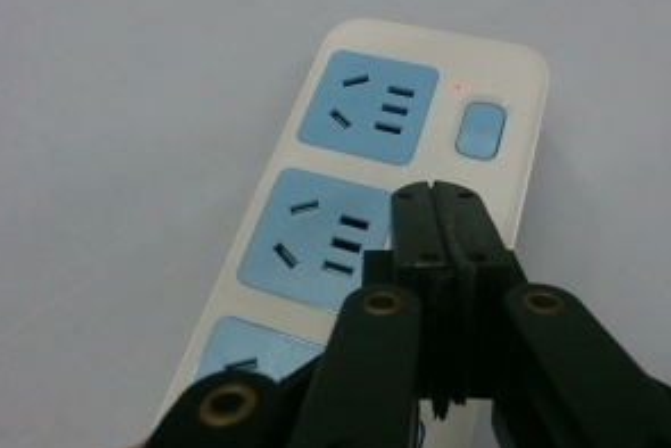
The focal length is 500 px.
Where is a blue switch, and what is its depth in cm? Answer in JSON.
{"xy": [478, 133], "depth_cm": 13.6}
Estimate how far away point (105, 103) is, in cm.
19.1
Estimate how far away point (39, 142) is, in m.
0.186
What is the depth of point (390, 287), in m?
0.076
